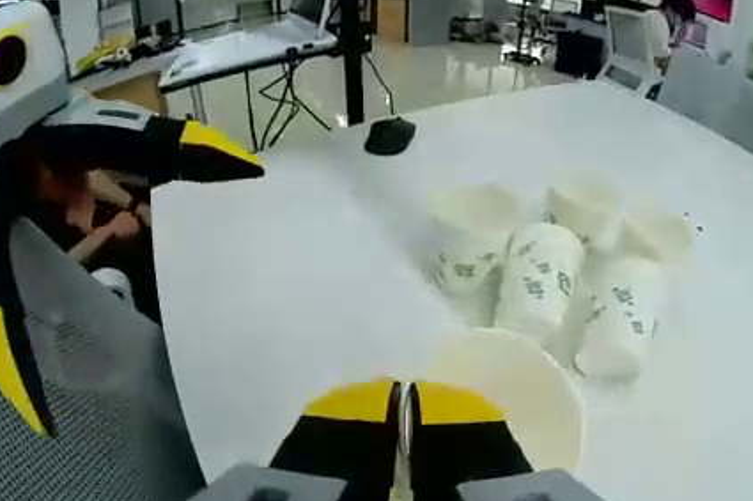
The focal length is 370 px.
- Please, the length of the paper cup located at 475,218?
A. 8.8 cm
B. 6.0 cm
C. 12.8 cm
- A.
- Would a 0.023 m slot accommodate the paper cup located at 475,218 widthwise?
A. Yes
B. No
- B.
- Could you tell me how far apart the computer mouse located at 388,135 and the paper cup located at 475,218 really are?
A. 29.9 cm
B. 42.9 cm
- A.
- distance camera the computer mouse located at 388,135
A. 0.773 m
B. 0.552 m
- B.
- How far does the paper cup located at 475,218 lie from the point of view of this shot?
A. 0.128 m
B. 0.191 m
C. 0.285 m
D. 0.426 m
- C.
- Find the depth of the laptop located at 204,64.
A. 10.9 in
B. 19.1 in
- B.
